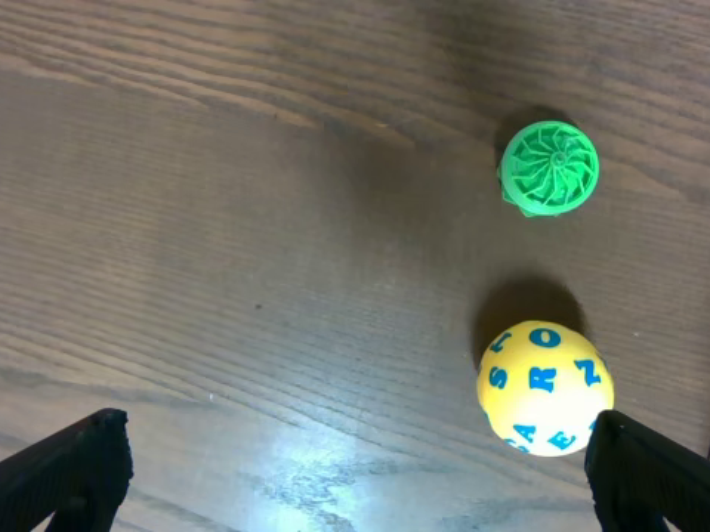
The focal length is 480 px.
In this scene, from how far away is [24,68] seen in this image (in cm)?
31.6

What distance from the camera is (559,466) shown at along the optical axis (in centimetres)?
27.6

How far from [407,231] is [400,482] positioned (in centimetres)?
14.9

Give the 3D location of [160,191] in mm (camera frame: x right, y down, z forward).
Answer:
(-124, -47, 303)

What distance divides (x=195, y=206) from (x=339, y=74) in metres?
0.122

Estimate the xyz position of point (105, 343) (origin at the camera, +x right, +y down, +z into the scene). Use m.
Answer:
(-0.157, 0.049, 0.299)

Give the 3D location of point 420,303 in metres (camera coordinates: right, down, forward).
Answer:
(0.039, 0.022, 0.287)

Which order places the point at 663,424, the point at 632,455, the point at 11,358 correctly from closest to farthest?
the point at 632,455, the point at 663,424, the point at 11,358

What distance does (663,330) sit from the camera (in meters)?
0.277

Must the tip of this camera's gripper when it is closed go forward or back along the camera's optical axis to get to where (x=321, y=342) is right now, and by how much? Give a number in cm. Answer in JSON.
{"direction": "forward", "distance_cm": 19.5}

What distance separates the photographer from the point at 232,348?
0.963 feet

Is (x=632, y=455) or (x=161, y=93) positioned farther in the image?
(x=161, y=93)

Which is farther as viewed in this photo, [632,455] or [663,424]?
[663,424]

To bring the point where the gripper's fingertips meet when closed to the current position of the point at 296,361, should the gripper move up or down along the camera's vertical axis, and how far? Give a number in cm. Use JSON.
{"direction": "down", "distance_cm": 2.4}

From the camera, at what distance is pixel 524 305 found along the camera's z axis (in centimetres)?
28.3

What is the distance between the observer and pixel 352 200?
0.965 feet

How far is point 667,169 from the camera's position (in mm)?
282

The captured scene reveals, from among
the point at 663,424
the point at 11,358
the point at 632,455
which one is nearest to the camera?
the point at 632,455

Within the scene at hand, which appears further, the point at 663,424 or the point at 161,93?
the point at 161,93

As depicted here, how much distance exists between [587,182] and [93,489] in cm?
26.0

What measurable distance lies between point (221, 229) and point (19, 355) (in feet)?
0.503

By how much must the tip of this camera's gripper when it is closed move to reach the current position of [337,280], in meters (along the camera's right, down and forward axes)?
(-0.009, -0.025, 0.197)

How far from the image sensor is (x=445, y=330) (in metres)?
0.285

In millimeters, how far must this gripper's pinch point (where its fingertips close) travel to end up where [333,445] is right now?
204

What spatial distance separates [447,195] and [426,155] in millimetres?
28

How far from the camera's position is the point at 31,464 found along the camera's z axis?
7.0 centimetres

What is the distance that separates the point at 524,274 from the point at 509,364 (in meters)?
0.073
